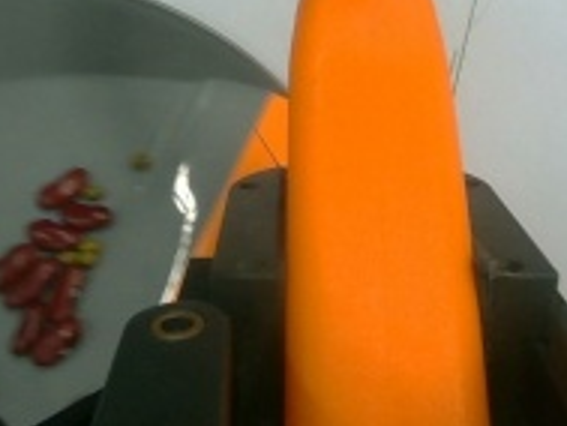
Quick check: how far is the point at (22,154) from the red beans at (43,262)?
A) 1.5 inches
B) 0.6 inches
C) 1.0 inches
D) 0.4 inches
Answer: A
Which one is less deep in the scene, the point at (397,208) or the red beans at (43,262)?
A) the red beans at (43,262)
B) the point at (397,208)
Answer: B
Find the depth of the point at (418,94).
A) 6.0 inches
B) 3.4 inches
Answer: B
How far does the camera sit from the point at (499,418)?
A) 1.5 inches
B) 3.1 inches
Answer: B
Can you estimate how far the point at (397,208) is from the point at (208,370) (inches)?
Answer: 1.2 inches
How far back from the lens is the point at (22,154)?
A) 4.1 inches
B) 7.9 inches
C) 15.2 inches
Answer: B
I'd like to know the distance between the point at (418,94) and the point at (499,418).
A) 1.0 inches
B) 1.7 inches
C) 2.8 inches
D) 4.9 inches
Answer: B
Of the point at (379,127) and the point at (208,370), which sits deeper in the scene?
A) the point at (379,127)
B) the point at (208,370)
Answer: A
